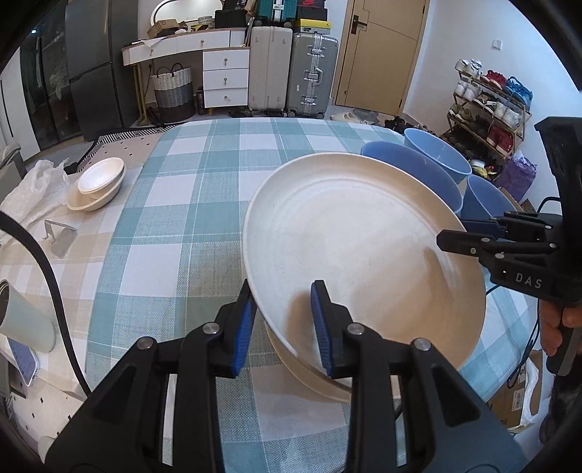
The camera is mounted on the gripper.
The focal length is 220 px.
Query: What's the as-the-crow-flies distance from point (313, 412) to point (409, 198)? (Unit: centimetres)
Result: 27
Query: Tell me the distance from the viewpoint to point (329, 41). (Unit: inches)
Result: 58
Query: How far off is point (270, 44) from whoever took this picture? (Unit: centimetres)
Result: 148
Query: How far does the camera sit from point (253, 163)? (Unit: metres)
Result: 0.47
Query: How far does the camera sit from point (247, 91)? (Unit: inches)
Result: 73
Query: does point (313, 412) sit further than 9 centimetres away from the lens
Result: Yes.
